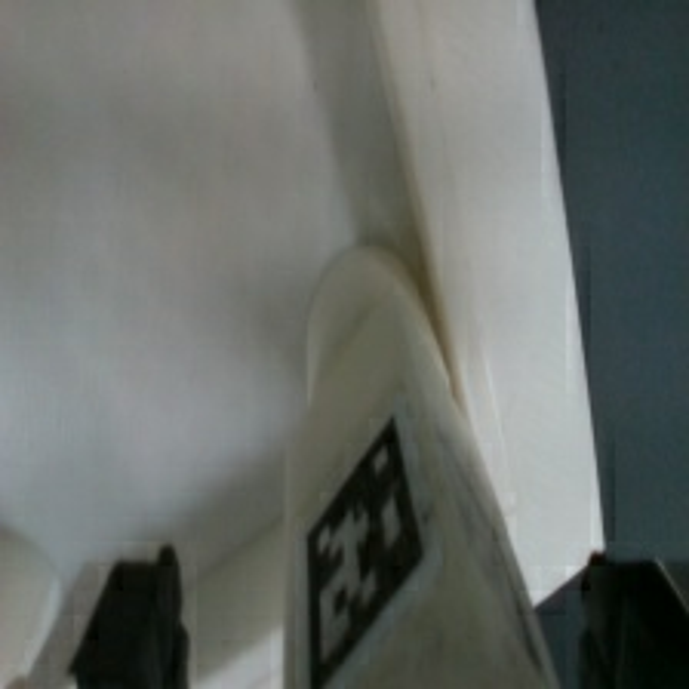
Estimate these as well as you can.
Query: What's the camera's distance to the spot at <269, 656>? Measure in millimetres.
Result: 125 millimetres.
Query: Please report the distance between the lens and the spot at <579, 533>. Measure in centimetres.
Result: 12.2 centimetres.
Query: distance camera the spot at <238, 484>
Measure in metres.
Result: 0.141 metres.
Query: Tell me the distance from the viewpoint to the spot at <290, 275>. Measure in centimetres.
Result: 12.8 centimetres.
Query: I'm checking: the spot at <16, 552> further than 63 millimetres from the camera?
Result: Yes.
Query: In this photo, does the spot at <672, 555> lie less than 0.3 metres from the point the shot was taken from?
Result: Yes.
